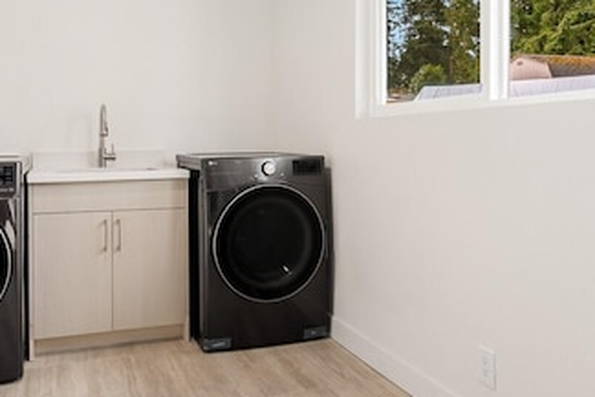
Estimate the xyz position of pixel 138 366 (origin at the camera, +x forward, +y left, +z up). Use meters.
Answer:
(2.57, 0.72, -0.75)

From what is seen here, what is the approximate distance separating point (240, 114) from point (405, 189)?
1533 millimetres

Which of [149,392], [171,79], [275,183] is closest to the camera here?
[149,392]

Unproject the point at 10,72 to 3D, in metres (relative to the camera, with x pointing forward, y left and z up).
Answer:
(2.95, 1.62, 0.71)

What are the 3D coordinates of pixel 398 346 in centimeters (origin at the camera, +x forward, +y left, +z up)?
(251, -40, -60)

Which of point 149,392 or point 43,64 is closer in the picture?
point 149,392

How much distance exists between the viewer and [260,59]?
11.9 feet

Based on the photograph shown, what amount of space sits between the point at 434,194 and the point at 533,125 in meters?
0.52

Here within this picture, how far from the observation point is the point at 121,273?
2.71m

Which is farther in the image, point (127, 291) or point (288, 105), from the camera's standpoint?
point (288, 105)

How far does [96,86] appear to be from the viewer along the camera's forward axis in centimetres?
318

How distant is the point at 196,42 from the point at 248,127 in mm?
636

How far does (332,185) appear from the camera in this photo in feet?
9.69

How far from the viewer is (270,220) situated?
2809 mm

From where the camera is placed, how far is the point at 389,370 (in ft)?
8.41

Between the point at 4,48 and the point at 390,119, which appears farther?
the point at 4,48

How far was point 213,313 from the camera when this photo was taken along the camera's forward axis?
8.99 feet

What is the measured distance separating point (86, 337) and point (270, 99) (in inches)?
72.3

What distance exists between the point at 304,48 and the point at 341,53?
17.9 inches

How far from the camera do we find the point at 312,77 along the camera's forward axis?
315 centimetres

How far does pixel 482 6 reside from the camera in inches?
81.4

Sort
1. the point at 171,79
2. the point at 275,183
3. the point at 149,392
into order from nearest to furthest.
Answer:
the point at 149,392 < the point at 275,183 < the point at 171,79

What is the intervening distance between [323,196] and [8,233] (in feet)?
4.86
